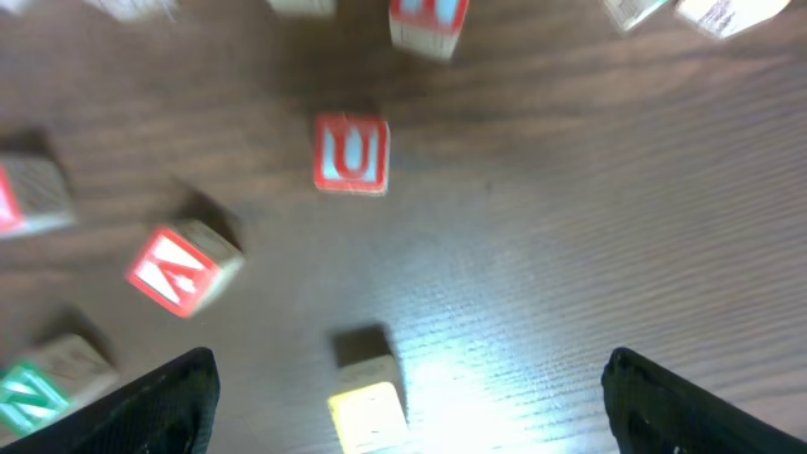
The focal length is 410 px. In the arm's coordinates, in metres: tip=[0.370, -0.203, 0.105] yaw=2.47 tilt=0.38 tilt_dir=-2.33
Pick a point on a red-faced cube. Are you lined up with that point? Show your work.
Red-faced cube: pixel (351, 155)
Where the gripper would land: (396, 275)
Offset right in the image ≈ -0.020 m
Offset up in the image ≈ 0.057 m
Image right, in the arm's axes = (cos(yaw), sin(yaw)) = (cos(2.47), sin(2.47)) = (-0.783, 0.622)
Image up, in the arm's axes = (-sin(yaw), cos(yaw)) = (-0.622, -0.783)
Move = offset right × image right + offset up × image up = -0.020 × (-0.783, 0.622) + 0.057 × (-0.622, -0.783) = (-0.020, -0.057) m
Goal = tip + move = (0.370, -0.203) + (-0.020, -0.057) = (0.350, -0.260) m
Distance to move = √((-0.020)² + (-0.057)²) = 0.060 m
Lined up (within 0.02 m)? 0.060 ≥ 0.02, so no
